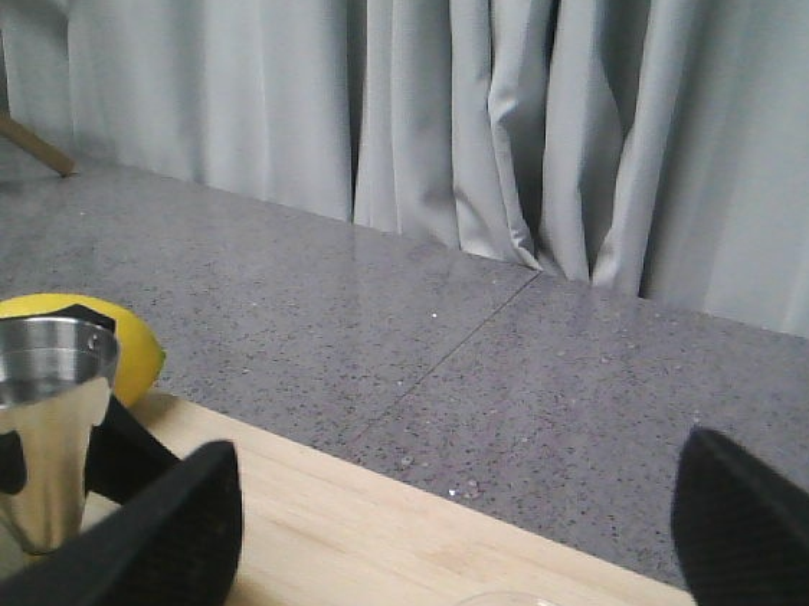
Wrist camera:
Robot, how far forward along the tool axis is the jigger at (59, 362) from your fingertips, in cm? 7.7 cm
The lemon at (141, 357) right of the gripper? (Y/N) N
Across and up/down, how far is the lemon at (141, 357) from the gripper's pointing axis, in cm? 15.1 cm left, 7.5 cm down
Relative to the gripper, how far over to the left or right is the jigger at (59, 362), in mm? 110 mm left
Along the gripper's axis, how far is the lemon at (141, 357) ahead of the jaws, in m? 0.207 m
